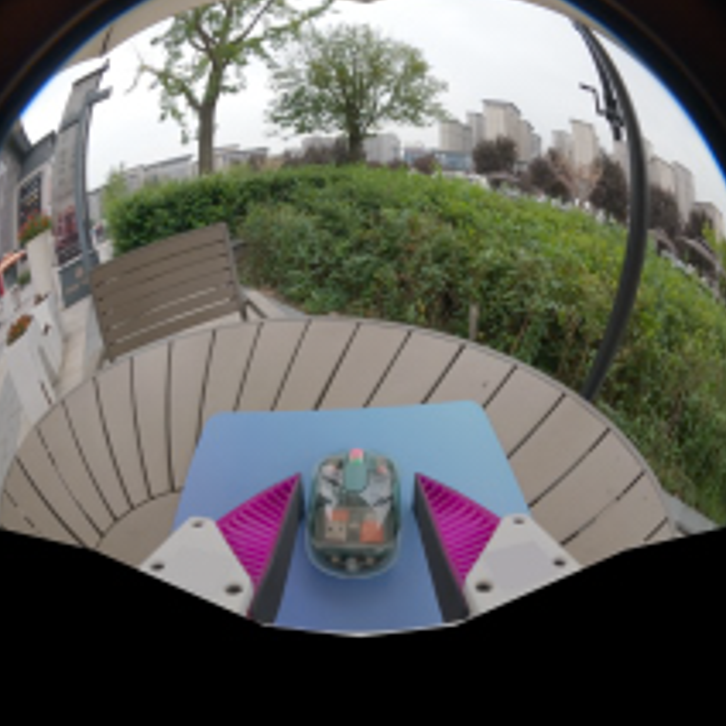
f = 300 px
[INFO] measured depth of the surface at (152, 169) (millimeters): 3099
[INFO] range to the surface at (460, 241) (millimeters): 1519
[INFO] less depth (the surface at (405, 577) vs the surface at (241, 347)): surface at (405, 577)
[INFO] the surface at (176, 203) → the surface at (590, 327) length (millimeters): 3448
